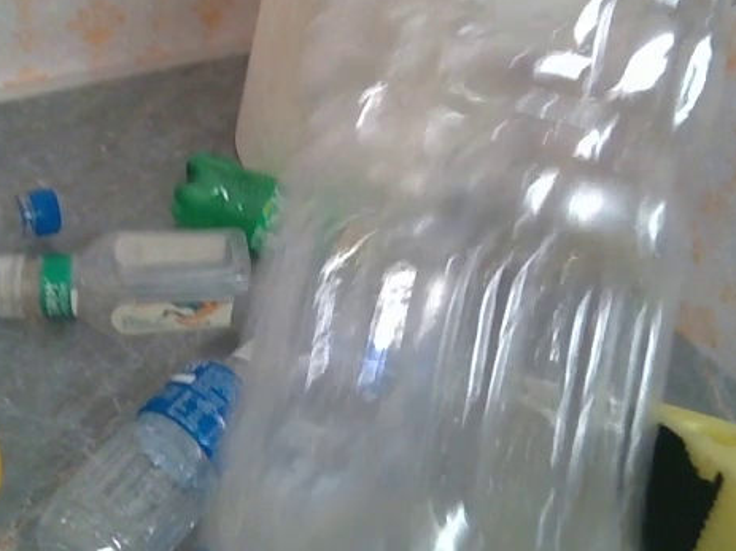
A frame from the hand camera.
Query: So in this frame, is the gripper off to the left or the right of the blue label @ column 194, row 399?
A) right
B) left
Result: A) right
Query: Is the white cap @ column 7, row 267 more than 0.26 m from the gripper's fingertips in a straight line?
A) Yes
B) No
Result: A) Yes
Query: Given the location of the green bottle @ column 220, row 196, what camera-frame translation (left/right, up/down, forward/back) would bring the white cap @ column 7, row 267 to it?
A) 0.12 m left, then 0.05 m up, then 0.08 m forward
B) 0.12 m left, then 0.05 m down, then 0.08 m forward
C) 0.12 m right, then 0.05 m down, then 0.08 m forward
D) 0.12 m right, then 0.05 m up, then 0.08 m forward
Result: D) 0.12 m right, then 0.05 m up, then 0.08 m forward
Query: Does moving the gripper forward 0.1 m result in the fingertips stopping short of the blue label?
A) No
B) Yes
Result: B) Yes
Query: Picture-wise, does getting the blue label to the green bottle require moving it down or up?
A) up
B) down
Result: A) up
